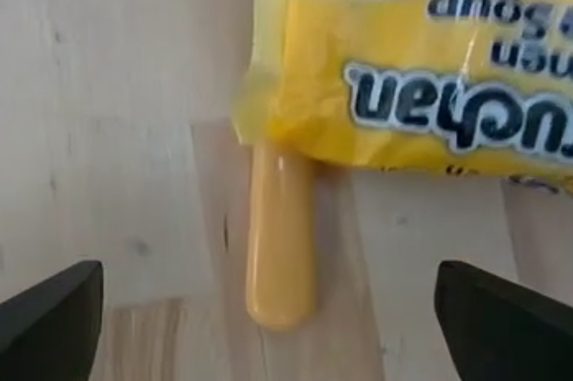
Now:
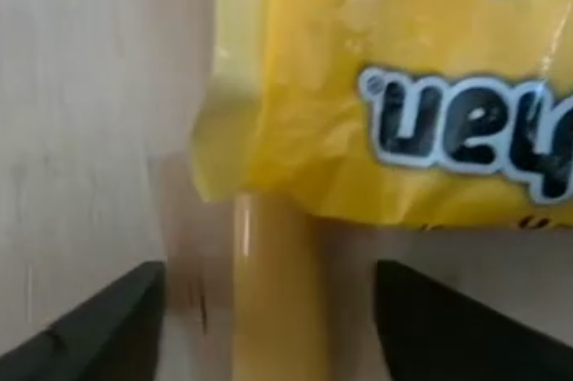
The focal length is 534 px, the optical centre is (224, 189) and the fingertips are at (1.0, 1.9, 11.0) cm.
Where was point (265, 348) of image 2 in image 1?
[270, 253]
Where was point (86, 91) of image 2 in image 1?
[148, 71]
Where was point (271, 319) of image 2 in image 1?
[277, 230]
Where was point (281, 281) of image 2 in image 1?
[284, 208]
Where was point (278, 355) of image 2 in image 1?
[279, 262]
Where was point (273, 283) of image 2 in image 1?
[280, 202]
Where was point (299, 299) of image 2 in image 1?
[296, 222]
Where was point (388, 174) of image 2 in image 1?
[360, 131]
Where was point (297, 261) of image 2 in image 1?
[296, 195]
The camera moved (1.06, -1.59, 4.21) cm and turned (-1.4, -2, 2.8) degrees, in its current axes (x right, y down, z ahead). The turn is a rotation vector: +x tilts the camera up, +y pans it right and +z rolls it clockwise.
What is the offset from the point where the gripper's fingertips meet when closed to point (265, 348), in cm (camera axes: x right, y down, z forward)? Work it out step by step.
Match in image 1: (270, 253)
Lens distortion: small
With the camera's turn undone = (270, 253) rotated by (1.4, 2, -2.8) degrees = (291, 237)
Shift in y = 237 − 348 = -111 px
Pixels from centre = 237 − 189 = 48 px
Depth = (focal length × move down − pixels from centre × move ahead) ÷ shift = (534 × (-1.59) − 48 × 4.21) ÷ (-111) = (-849.06 − 202.08) ÷ (-111) = -1051.14 ÷ (-111) = 9.5 cm
Right of the camera = (x − centre x) × depth ÷ focal length = (265 − 224) × 9.5 ÷ 534 = 0.7 cm
Down from the camera = (y − centre y) × depth ÷ focal length = (348 − 189) × 9.5 ÷ 534 = 2.8 cm
From the fingertips = (right, down, depth) − fingertips = (0.7, 2.8, 9.5) − (1.0, 1.9, 11.0) = (-0.3, 0.9, -1.5) cm
Between the fingers? yes
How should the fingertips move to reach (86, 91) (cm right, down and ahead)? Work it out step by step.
Match in image 1: (148, 71)
Lens distortion: small
With the camera's turn undone = (148, 71) rotated by (1.4, 2, -2.8) degrees = (161, 61)
Shift in x = 161 − 86 = 75 px
Pixels from centre = 161 − 224 = -63 px
Depth = (focal length × move right − pixels from centre × move ahead) ÷ shift = (534 × 1.06 − (-63) × 4.21) ÷ 75 = (566.04 − (-265.23)) ÷ 75 = 831.27 ÷ 75 = 11.1 cm
Right of the camera = (x − centre x) × depth ÷ focal length = (86 − 224) × 11.1 ÷ 534 = -2.9 cm
Down from the camera = (y − centre y) × depth ÷ focal length = (91 − 189) × 11.1 ÷ 534 = -2.0 cm
From the fingertips = (right, down, depth) − fingertips = (-2.9, -2.0, 11.1) − (1.0, 1.9, 11.0) = (-3.9, -3.9, 0.1) cm
Between the fingers? no
